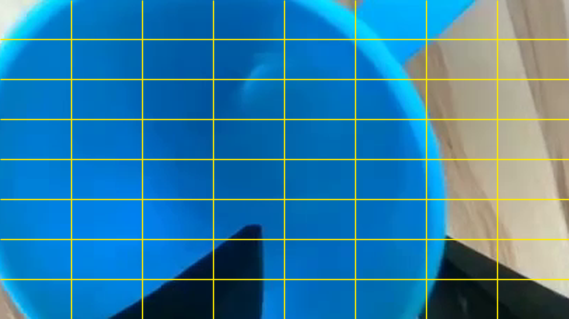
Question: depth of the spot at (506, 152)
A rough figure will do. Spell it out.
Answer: sixteen centimetres

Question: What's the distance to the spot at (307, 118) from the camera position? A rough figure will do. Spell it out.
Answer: fifteen centimetres

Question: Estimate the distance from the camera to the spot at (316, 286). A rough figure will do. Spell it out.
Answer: twelve centimetres

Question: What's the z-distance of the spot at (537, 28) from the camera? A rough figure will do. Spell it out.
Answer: fifteen centimetres

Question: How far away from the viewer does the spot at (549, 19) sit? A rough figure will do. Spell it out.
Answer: fifteen centimetres

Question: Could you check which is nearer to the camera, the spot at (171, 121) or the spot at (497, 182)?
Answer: the spot at (171, 121)

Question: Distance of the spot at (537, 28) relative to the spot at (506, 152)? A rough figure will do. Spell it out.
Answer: four centimetres

